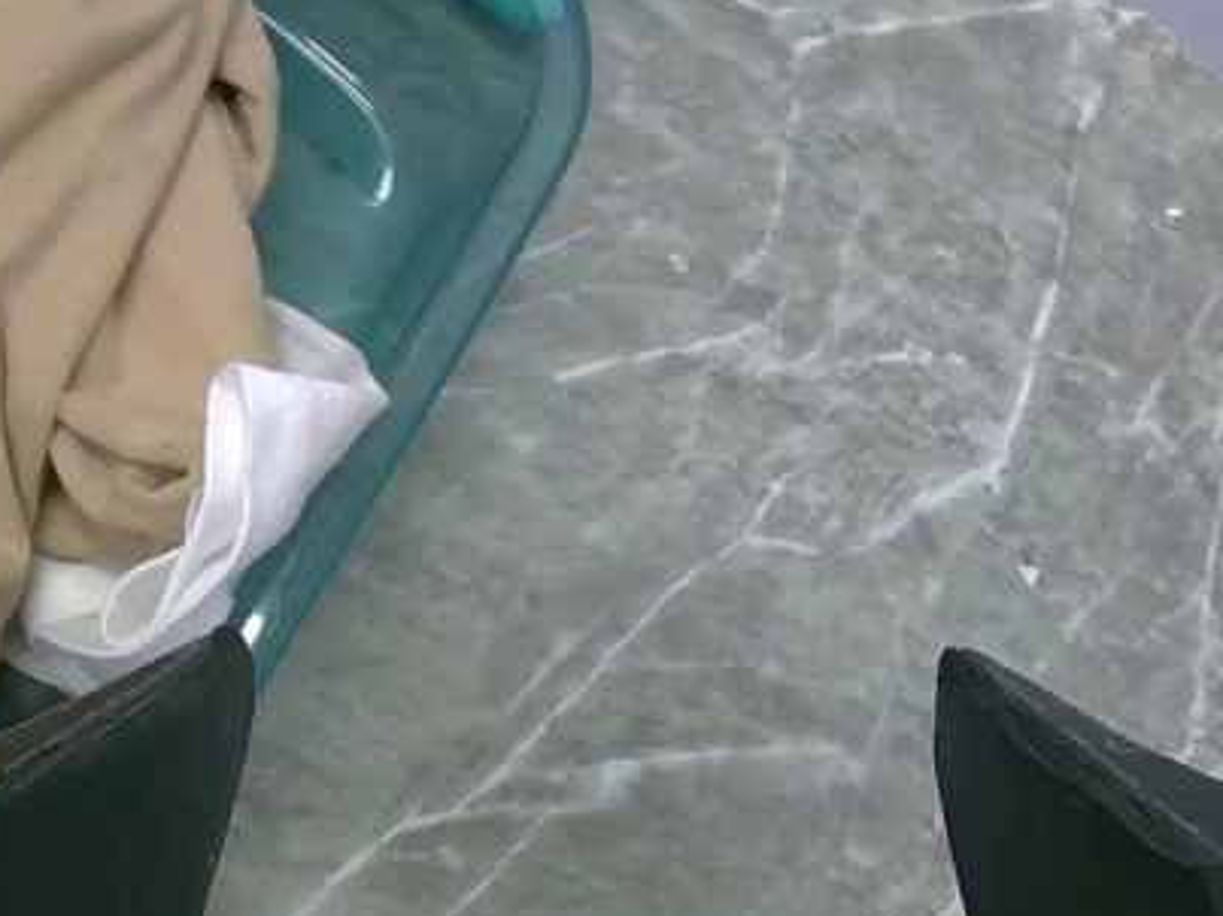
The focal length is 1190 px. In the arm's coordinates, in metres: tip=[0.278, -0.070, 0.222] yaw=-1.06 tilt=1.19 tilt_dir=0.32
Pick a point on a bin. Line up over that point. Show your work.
Bin: pixel (490, 128)
Going straight down, the gripper lands at: (297, 768)
Error right in the picture ≈ 0.045 m
Error up in the picture ≈ 0.213 m
Picture right, in the arm's axes = (cos(yaw), sin(yaw)) = (cos(-1.06), sin(-1.06)) = (0.489, -0.872)
Picture up, in the arm's axes = (-sin(yaw), cos(yaw)) = (0.872, 0.489)
Move = error right × picture right + error up × picture up = 0.045 × (0.489, -0.872) + 0.213 × (0.872, 0.489) = (0.208, 0.065) m
Goal = tip + move = (0.278, -0.070) + (0.208, 0.065) = (0.486, -0.005) m
Length of the move = √(0.208² + 0.065²) = 0.218 m
Lined up to begin with (within 0.02 m)? 0.218 ≥ 0.02, so no
